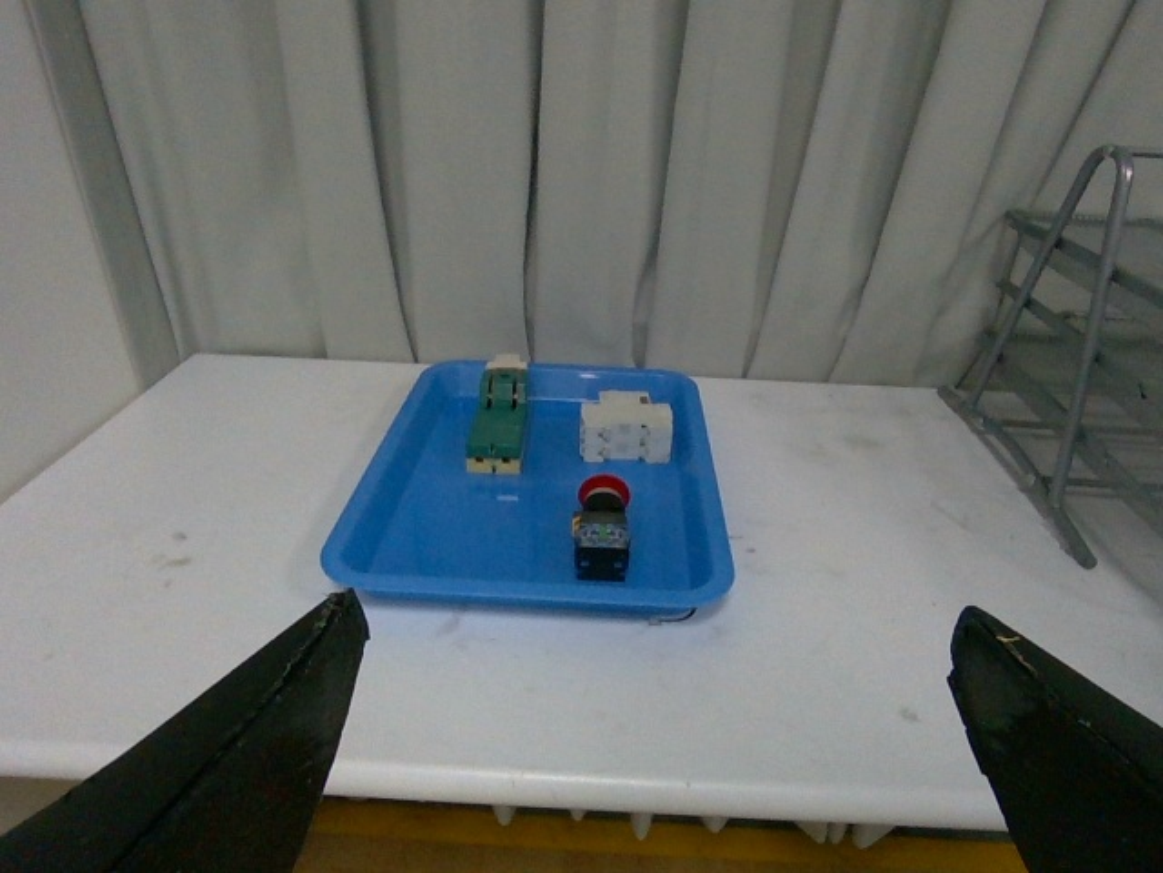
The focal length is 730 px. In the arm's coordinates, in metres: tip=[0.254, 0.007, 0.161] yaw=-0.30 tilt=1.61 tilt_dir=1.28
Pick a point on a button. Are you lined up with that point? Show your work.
Button: at (602, 524)
Where the gripper would land if it went straight down: below the image
Gap right in the image ≈ 0.012 m
Gap up in the image ≈ 0.325 m
Image right, in the arm's axes = (cos(yaw), sin(yaw)) = (cos(-0.30), sin(-0.30)) = (0.955, -0.296)
Image up, in the arm's axes = (-sin(yaw), cos(yaw)) = (0.296, 0.955)
Move = gap right × image right + gap up × image up = 0.012 × (0.955, -0.296) + 0.325 × (0.296, 0.955) = (0.108, 0.307) m
Goal = tip + move = (0.254, 0.007) + (0.108, 0.307) = (0.362, 0.314) m
Distance to move = √(0.108² + 0.307²) = 0.325 m
Lined up (within 0.02 m)? 0.325 ≥ 0.02, so no
